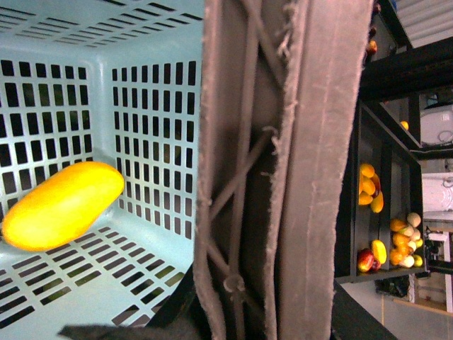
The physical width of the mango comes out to 63 mm.
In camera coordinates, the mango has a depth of 261 mm.
